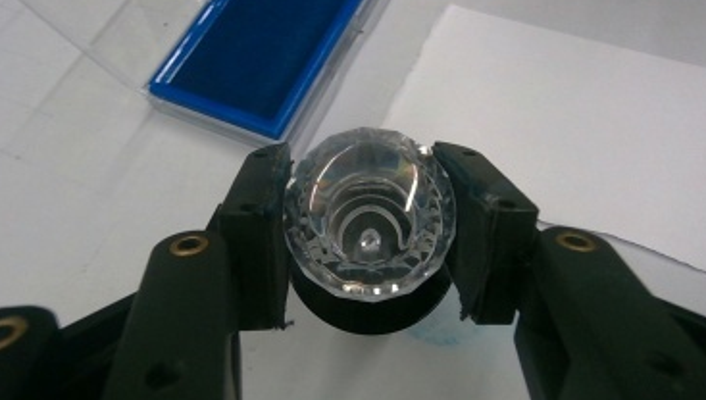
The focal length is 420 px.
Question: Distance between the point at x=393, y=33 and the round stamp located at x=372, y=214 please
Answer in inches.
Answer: ~6.6 inches

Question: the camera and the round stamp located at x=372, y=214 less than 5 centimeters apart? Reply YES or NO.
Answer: NO

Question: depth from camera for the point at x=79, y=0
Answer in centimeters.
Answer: ~27.7 centimeters

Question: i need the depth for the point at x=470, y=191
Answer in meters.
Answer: ~0.089 meters

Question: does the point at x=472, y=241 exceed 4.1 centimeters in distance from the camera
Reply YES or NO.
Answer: YES

